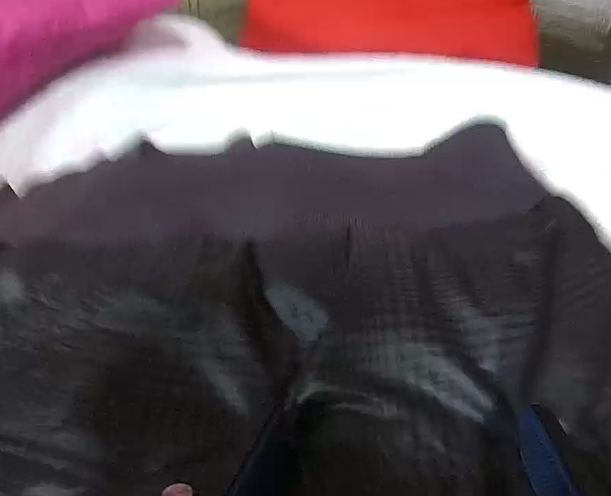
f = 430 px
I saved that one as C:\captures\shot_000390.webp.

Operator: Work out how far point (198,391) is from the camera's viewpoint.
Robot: 13 cm
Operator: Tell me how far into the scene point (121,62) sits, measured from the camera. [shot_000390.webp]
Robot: 36 cm
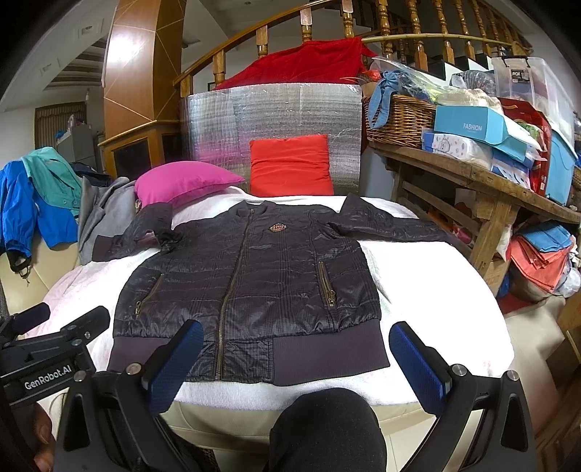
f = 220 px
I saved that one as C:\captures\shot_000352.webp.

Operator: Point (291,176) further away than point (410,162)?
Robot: yes
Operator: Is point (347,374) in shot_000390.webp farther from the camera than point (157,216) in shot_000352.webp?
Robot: no
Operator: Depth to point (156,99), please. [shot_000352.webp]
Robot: 76 cm
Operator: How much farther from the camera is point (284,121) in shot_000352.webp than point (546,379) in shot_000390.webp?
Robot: 91 cm
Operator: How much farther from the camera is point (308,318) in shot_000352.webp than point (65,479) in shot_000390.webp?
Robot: 21 cm
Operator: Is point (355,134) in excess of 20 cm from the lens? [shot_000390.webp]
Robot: yes
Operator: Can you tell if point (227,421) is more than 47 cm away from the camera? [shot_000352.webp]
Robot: no
